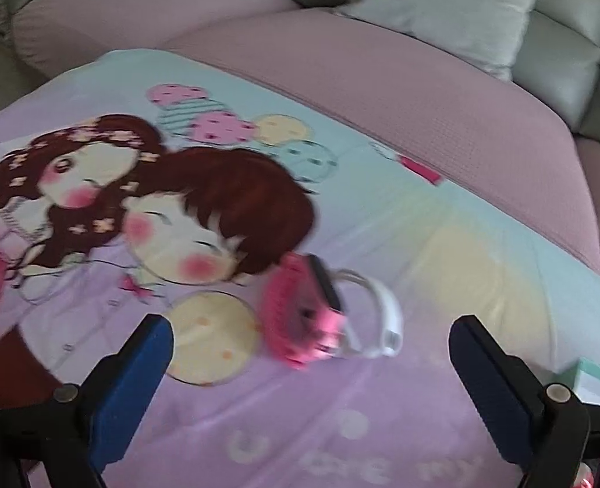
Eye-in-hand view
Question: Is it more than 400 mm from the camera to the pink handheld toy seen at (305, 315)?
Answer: Nope

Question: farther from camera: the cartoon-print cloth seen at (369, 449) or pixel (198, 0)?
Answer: Pixel (198, 0)

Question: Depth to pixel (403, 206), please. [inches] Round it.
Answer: 12 in

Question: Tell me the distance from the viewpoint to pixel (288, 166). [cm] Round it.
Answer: 31 cm

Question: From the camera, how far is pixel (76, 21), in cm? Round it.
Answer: 59 cm

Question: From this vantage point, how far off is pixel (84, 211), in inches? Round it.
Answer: 9 in

